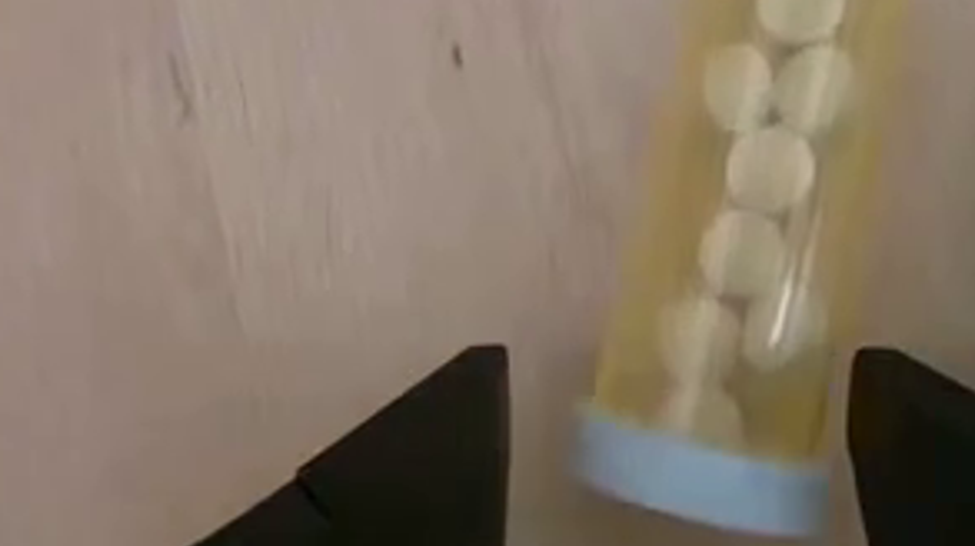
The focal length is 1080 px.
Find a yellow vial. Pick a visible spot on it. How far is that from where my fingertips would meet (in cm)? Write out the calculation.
Where the fingertips would meet: at (671, 395), depth ≈ 11.0 cm
Yellow vial: at (737, 384), depth ≈ 11.6 cm
Ahead = object depth - fingertip depth = 11.6 - 11.0 = 0.6 cm
Right of the fingertips ≈ 0.8 cm
Down from the fingertips ≈ 0.0 cm
Distance = √(ahead² + right² + down²) = √(0.6² + 0.8² + 0.0²) = 1.0 cm
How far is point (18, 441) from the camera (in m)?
0.139
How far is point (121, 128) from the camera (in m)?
0.142
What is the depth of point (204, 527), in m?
0.133
